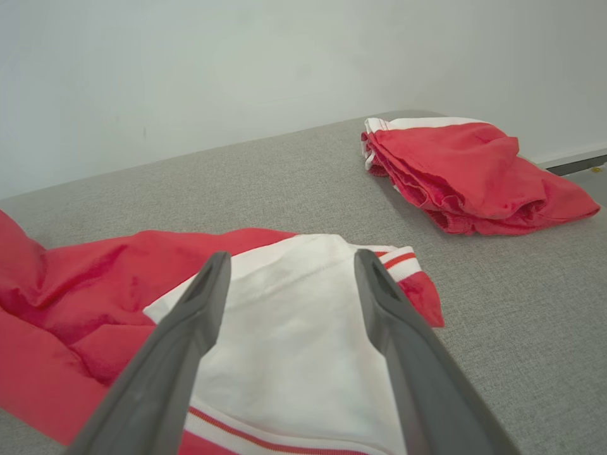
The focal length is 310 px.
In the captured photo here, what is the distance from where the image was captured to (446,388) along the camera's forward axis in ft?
0.20

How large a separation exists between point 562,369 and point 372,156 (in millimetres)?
226

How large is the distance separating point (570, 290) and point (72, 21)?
0.71 meters

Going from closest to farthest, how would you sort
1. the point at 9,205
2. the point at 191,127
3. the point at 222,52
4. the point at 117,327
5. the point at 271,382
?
1. the point at 271,382
2. the point at 117,327
3. the point at 9,205
4. the point at 222,52
5. the point at 191,127

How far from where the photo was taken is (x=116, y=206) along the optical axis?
0.34m

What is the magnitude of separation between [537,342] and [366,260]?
0.528 ft

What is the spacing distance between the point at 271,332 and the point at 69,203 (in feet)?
1.13

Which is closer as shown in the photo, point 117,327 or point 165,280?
point 117,327

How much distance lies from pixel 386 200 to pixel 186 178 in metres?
0.24

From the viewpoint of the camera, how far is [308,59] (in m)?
0.58

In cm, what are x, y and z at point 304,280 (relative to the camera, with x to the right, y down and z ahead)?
(0.1, 2.9, 16.8)

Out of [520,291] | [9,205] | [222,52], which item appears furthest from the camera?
[222,52]

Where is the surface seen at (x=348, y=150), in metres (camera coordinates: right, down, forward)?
(0.055, -0.095, 0.389)

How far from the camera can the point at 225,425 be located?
0.483 ft

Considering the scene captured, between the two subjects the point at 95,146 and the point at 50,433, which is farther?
the point at 95,146

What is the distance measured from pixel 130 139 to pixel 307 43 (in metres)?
0.37

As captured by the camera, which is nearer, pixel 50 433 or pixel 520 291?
pixel 50 433

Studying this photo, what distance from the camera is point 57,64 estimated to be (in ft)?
1.66

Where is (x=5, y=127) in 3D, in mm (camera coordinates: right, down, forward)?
(-520, -176, 532)

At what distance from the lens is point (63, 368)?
0.574 ft

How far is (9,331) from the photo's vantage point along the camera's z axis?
0.617 feet

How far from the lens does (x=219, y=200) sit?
32.6cm

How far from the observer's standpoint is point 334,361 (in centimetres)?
15.7
